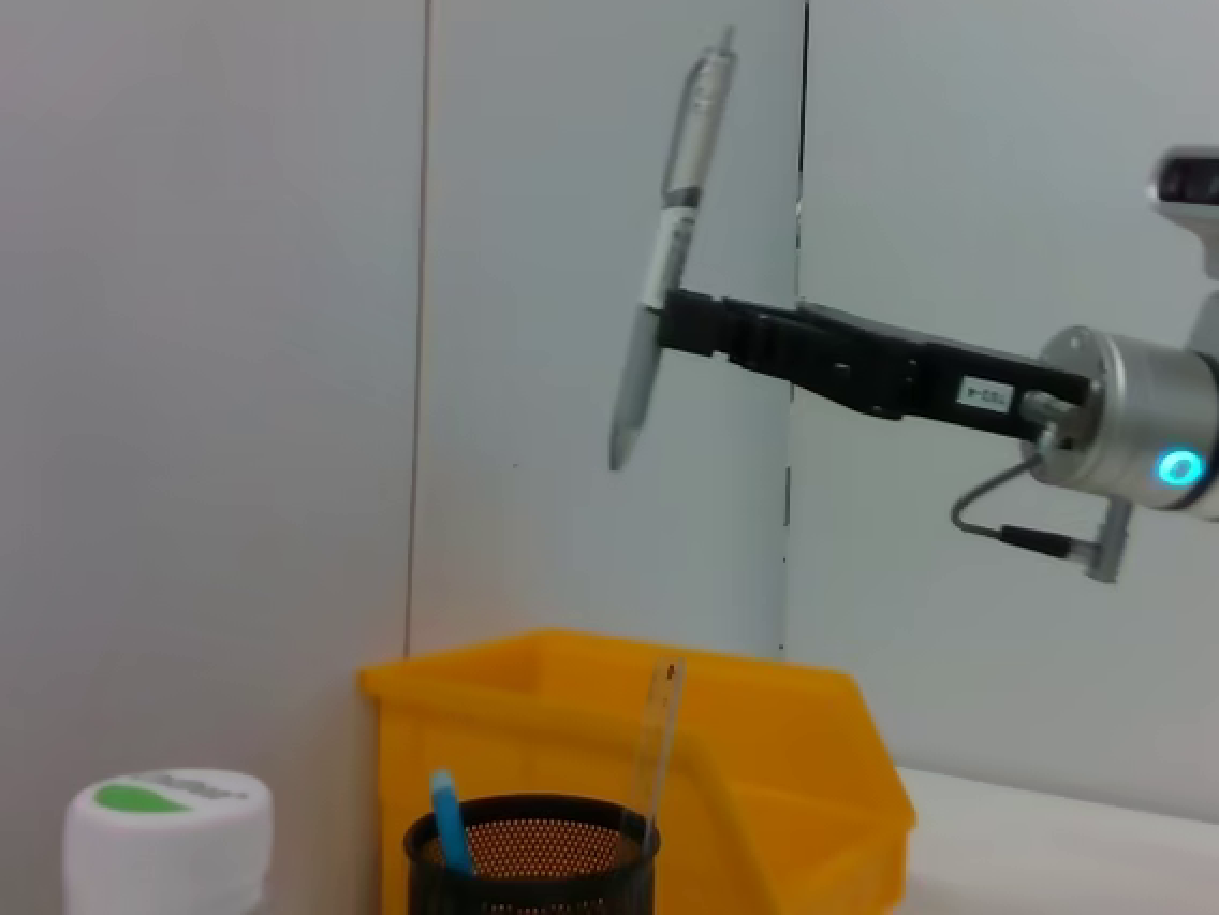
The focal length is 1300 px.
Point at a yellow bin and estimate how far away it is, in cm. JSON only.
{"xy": [788, 817], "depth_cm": 61.3}
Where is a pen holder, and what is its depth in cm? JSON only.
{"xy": [550, 855], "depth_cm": 45.7}
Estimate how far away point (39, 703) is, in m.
0.46
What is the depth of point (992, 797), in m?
0.85
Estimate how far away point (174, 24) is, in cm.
49.6
